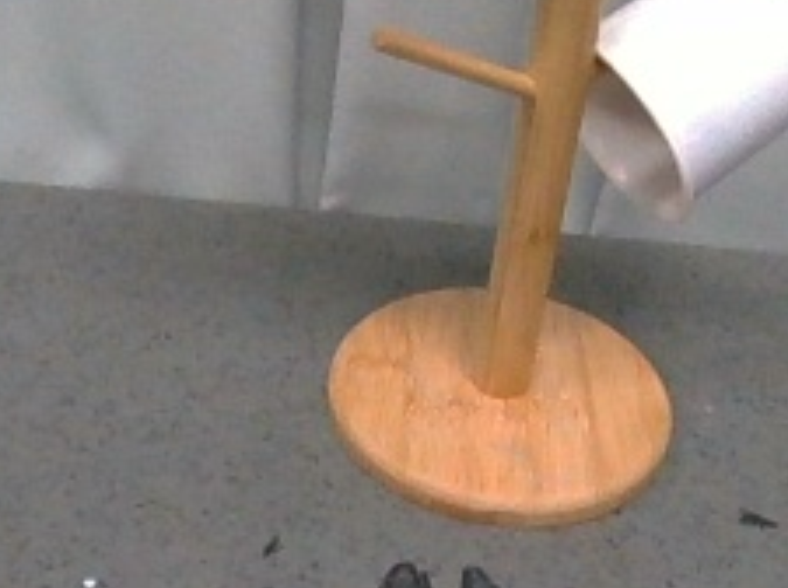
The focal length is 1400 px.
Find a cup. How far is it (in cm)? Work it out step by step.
Location: (716, 61)
Edges: (632, 1), (758, 147)
Span in pixels = sqrt((758 - 632)^2 + (147 - 1)^2) = 193 px
Real span: about 6.4 cm
Distance = focal length * real span / span in pixels = 1400 * 6.4 / 193 = 46.4 cm
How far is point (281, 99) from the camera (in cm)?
62.3
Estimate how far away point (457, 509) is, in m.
0.490
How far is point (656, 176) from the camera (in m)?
0.503
